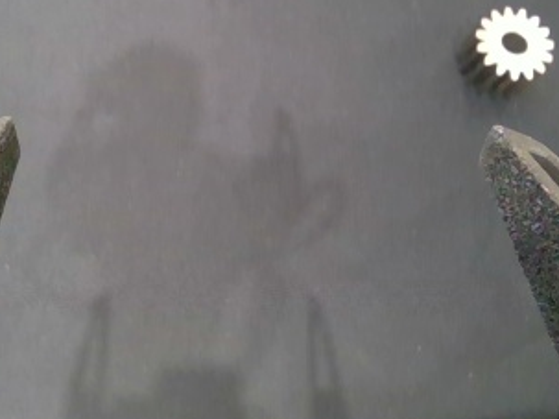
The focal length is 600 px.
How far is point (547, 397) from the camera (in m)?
0.296
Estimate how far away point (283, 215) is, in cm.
31.8
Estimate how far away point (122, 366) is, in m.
0.294
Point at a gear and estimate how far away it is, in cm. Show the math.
Location: (506, 58)
Edge pixels: (489, 87), (530, 16)
Apparent size = √((530 - 489)² + (87 - 16)²) = 82 px
True size ≈ 4.4 cm
Depth = focal length × true size / apparent size = 600 × 4.4 / 82 = 32.2 cm
